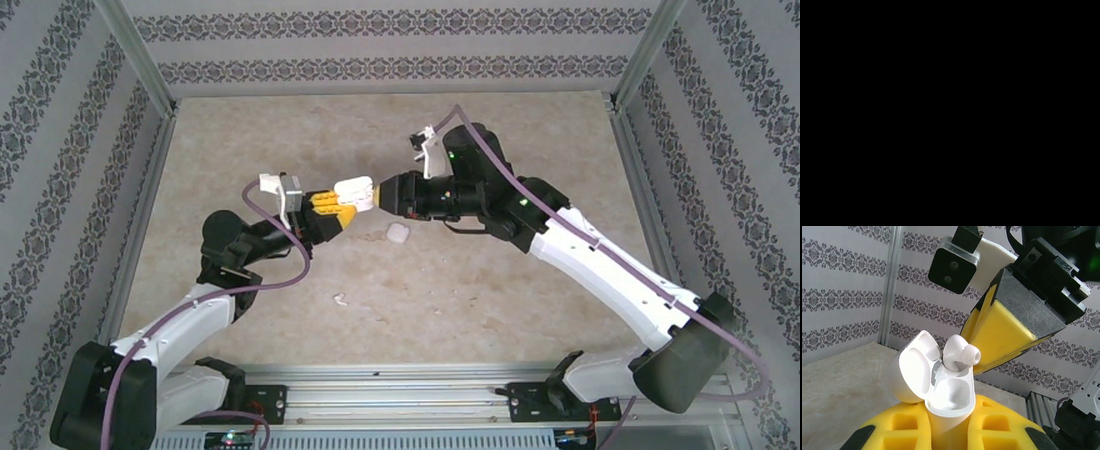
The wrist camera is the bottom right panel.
Input: From where this photo was taken, how far away is the surface at (829, 312) in cm?
Output: 62.0 cm.
Input: Compute the norm of the vector from the surface at (998, 308) to the white charging case at (950, 405). (in cm)
Output: 6.4 cm.
Input: How far off is the white charging case at (950, 405) from whoever took this picture in cm?
Output: 7.8 cm.
